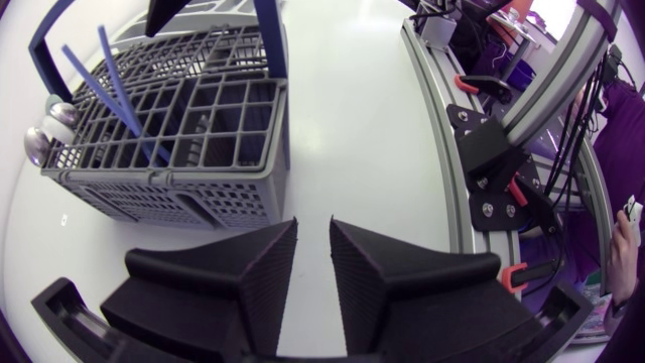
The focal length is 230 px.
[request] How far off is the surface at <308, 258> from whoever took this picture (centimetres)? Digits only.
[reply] 19.2
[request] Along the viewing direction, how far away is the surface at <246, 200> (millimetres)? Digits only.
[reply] 135
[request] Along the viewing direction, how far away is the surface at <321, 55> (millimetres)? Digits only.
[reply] 342
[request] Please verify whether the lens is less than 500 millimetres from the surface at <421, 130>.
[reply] Yes
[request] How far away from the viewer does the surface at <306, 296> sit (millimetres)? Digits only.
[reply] 175
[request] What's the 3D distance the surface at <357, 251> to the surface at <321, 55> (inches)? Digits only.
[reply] 13.5
